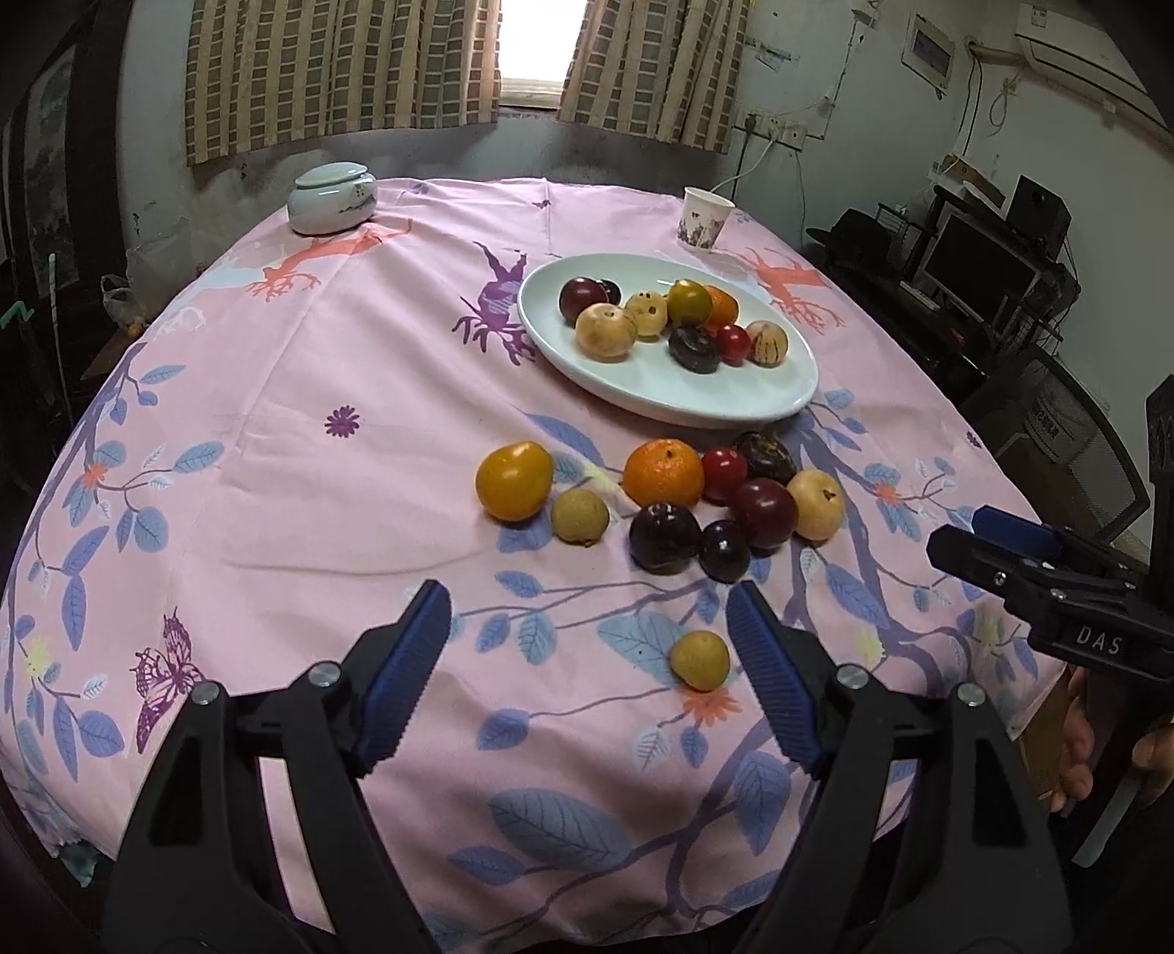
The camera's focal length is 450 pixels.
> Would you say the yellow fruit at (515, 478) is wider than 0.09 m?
No.
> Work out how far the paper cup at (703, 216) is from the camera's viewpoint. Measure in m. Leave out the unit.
0.524
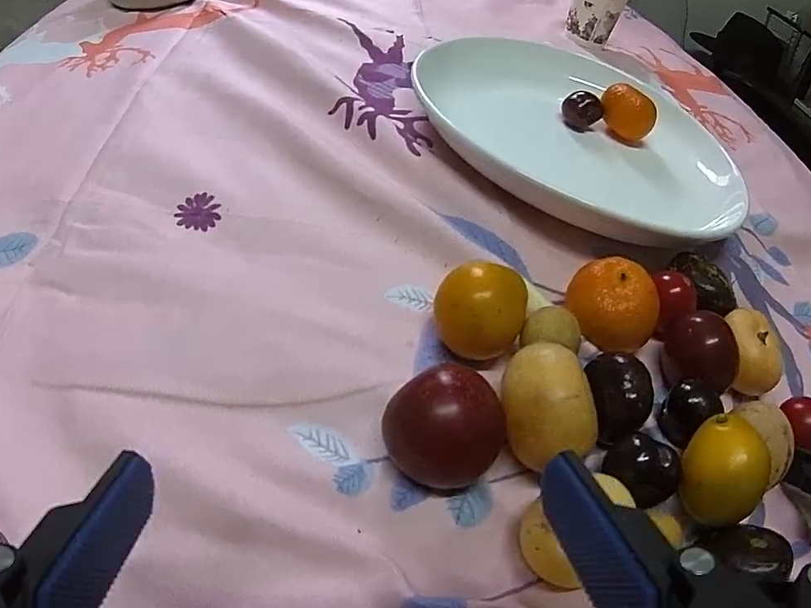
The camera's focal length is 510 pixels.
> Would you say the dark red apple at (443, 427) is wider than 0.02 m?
Yes.
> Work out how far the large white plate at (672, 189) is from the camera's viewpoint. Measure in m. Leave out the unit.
0.300
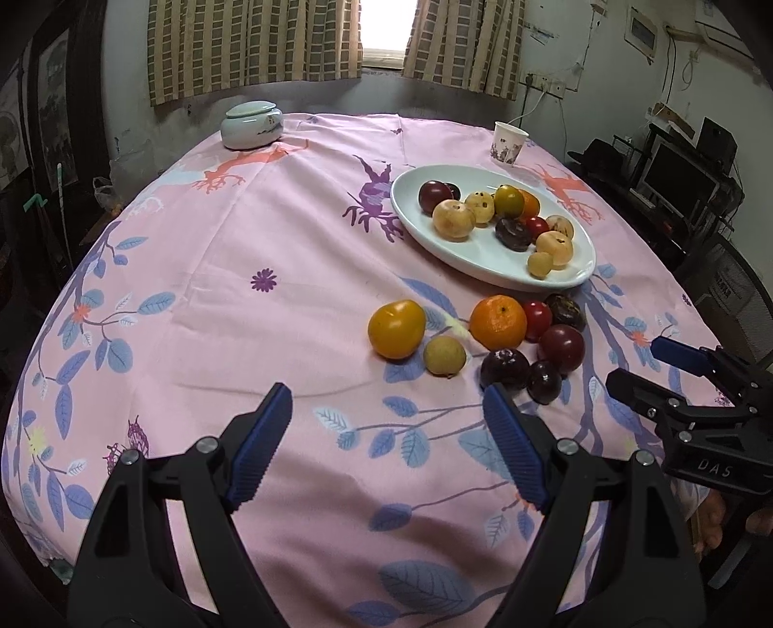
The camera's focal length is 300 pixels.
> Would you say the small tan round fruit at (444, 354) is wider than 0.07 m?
No.
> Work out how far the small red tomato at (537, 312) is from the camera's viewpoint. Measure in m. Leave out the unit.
0.219
